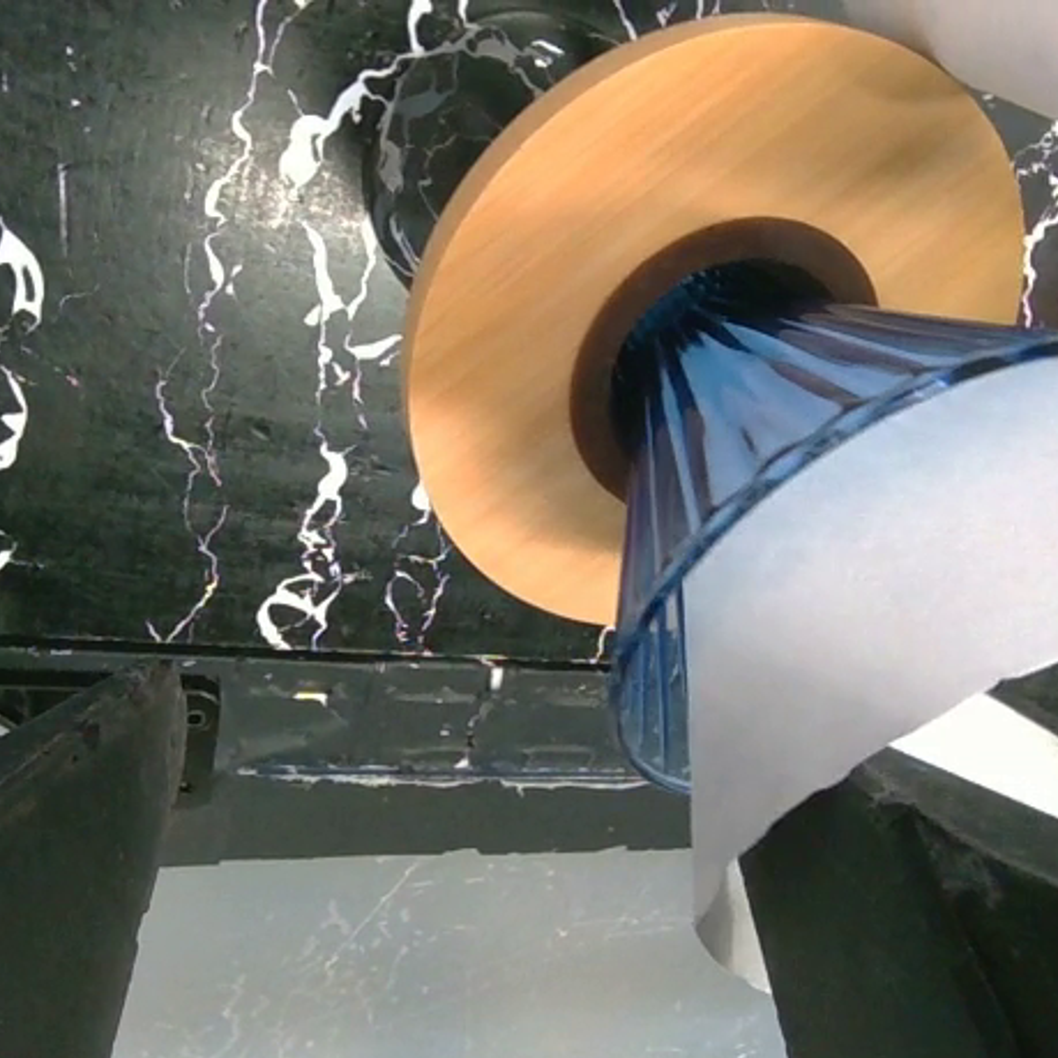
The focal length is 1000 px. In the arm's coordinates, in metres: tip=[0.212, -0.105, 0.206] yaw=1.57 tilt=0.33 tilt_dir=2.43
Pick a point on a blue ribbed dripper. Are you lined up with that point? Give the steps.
Blue ribbed dripper: at (761, 369)
Going straight down, the gripper lands at: (315, 256)
Error right in the picture ≈ 0.046 m
Error up in the picture ≈ 0.043 m, ignoring height (the point only appears below the landing spot because of the viewpoint)
Picture right, in the arm's axes = (cos(yaw), sin(yaw)) = (cos(1.57), sin(1.57)) = (0.001, 1.000)
Picture up, in the arm's axes = (-sin(yaw), cos(yaw)) = (-1.000, 0.001)
Move = error right · picture right + error up · picture up = 0.046 · (0.001, 1.000) + 0.043 · (-1.000, 0.001) = (-0.043, 0.046) m
Goal = tip + move = (0.212, -0.105) + (-0.043, 0.046) = (0.169, -0.059) m
Distance to move = √((-0.043)² + 0.046²) = 0.063 m
Lined up (within 0.02 m)? 0.063 ≥ 0.02, so no
